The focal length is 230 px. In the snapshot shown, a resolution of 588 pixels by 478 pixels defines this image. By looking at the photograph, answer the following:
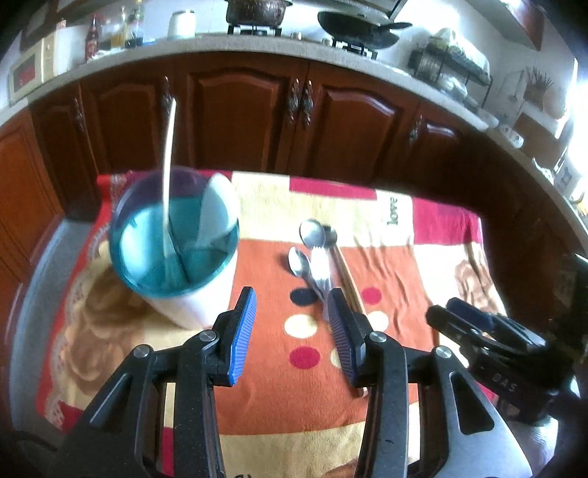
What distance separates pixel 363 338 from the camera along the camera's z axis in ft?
0.255

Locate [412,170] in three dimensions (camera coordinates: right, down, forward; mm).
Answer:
(492, -287, 793)

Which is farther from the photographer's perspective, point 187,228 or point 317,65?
point 317,65

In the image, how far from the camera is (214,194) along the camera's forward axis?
0.201 meters

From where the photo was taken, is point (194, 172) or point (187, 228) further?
point (187, 228)

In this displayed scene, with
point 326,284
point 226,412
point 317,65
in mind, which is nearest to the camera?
point 226,412

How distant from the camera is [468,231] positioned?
0.414 meters

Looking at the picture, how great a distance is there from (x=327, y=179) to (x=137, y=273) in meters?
0.756

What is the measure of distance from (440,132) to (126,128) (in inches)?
45.09

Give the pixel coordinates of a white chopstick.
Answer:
(169,154)

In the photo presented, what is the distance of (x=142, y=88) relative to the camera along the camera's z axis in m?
0.473

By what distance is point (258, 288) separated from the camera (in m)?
0.290

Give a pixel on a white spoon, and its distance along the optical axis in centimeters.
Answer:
[217,210], 20.1 centimeters

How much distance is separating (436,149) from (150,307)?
3.296ft

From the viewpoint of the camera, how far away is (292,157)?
746 millimetres

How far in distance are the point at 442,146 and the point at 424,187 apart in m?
0.215

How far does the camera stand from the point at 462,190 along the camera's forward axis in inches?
31.29

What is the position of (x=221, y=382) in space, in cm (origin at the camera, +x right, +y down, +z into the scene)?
(-2.4, 4.9, 6.5)

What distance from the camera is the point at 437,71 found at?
2.371 ft
